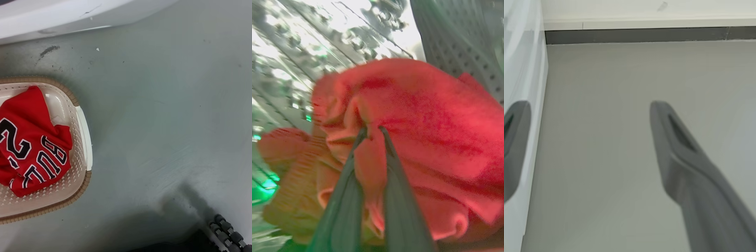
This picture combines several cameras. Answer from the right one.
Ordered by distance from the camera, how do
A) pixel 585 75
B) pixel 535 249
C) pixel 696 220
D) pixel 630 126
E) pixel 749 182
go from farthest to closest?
pixel 585 75 → pixel 630 126 → pixel 749 182 → pixel 535 249 → pixel 696 220

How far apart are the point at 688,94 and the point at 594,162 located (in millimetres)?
287

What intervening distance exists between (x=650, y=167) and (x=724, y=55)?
42.9 cm

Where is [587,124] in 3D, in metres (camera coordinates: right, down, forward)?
(-0.090, -0.003, 0.643)

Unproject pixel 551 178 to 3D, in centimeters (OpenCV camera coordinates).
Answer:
(-14.2, 9.4, 54.9)

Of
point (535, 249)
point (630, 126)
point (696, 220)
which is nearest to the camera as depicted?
point (696, 220)

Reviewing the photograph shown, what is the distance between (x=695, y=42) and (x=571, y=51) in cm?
35.1

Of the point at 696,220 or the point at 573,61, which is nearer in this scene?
the point at 696,220

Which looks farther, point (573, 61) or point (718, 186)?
point (573, 61)

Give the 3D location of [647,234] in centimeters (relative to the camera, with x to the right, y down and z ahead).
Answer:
(2.5, 16.6, 49.9)

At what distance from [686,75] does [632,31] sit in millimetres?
198

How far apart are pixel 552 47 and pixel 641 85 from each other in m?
0.28

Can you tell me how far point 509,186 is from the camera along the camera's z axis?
0.09m

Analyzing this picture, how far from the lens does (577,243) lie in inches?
18.78

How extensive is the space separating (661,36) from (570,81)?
30.1 centimetres

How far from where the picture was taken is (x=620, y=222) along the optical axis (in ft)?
1.66

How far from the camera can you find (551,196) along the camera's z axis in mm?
525

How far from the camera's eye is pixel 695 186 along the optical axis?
8.5 cm

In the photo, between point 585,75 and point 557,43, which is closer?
point 585,75

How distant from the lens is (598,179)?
0.56m

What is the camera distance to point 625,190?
0.55 meters

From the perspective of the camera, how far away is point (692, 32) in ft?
2.81

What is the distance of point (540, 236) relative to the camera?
47.8 cm
